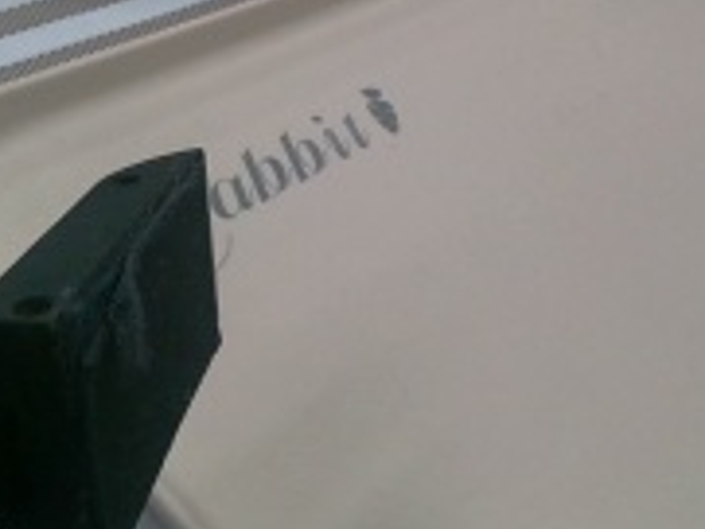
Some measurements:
1. the camera and the spot at (360, 141) less than 15 cm apart?
[a] No
[b] Yes
[a]
2. What's the range from the camera to the spot at (37, 118)?
[a] 21.7 cm
[b] 41.1 cm
[c] 11.4 cm
[a]
3. Find the depth of the spot at (535, 379).
[a] 40.1 cm
[b] 10.2 cm
[c] 5.1 cm
[d] 20.2 cm
[d]
4. What distance separates the spot at (512, 410) from the camera?
[a] 12.4 cm
[b] 19.5 cm
[b]
5. Work out how far the spot at (181, 359) is from the camera's viewpoint.
[a] 12.8 cm
[b] 6.3 cm
[c] 9.0 cm
[d] 4.4 cm
[c]
6. Checking: how far is the spot at (699, 91) from my camera right now?
[a] 61.8 cm
[b] 29.9 cm
[b]
